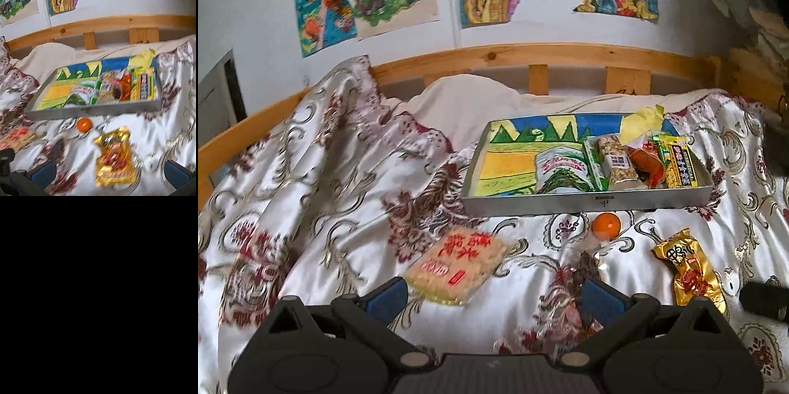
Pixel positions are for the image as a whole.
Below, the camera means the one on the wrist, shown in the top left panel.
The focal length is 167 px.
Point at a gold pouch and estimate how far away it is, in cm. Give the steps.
Location: (115, 159)
Opposite edges: (97, 158), (131, 155)
Size in the image = sqrt((131 - 97)**2 + (158 - 155)**2) = 34 px
True size ~ 5.5 cm
Distance from the camera = focal length * true size / size in the image = 167 * 5.5 / 34 = 27.0 cm
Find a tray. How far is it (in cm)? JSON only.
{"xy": [95, 110], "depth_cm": 37.2}
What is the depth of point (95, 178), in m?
0.252
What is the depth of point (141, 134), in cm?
29.3
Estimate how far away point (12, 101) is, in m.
0.480
